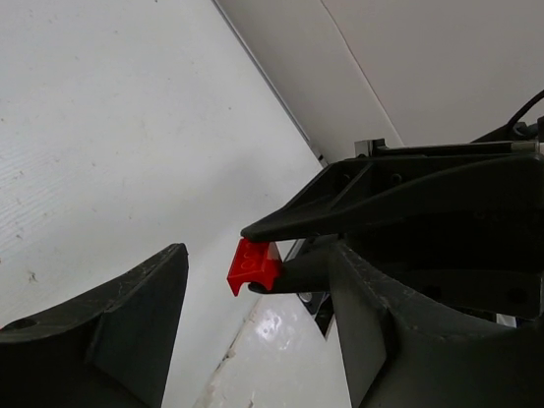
Q1. Now determine: the spot at column 183, row 217 or the spot at column 260, row 260, which is farther from the camera?
a. the spot at column 260, row 260
b. the spot at column 183, row 217
A1. b. the spot at column 183, row 217

Q2. Please give distance of the spot at column 94, row 368 from the spot at column 297, row 179.
a. 0.618 meters
b. 1.259 meters
c. 0.304 meters
A2. a. 0.618 meters

Q3. Camera-to-spot at column 513, row 304 range?
a. 0.159 meters
b. 0.272 meters
A3. a. 0.159 meters

Q4. What's the length of the vector from the spot at column 513, row 304 to the spot at column 260, row 260?
a. 0.076 meters
b. 0.108 meters
A4. b. 0.108 meters

Q5. Taking depth into account, what's the distance between the spot at column 261, row 251 and the spot at column 109, row 88?
a. 0.175 meters
b. 0.356 meters
A5. b. 0.356 meters

